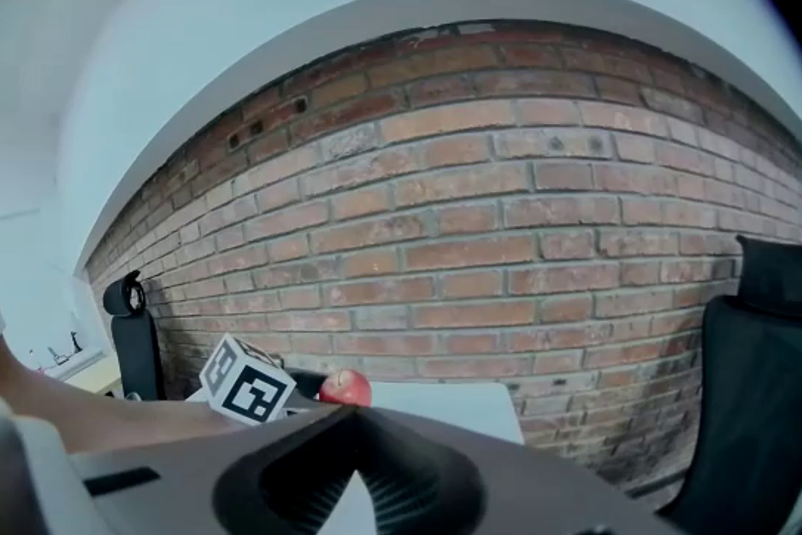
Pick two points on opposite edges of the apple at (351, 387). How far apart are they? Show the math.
True size ≈ 7.5 cm
Endpoints: (320, 384), (372, 389)
Apparent size = sqrt((372 - 320)^2 + (389 - 384)^2) = 52 px
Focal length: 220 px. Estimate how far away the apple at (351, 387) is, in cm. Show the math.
Distance = focal length * true size / apparent size = 220 * 7.5 / 52 = 31.7 cm
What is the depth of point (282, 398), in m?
0.216
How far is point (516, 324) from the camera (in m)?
0.370
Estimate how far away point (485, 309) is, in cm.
37.9
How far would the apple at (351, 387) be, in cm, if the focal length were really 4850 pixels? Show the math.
Distance = focal length * true size / apparent size = 4850 * 7.5 / 52 = 699.5 cm
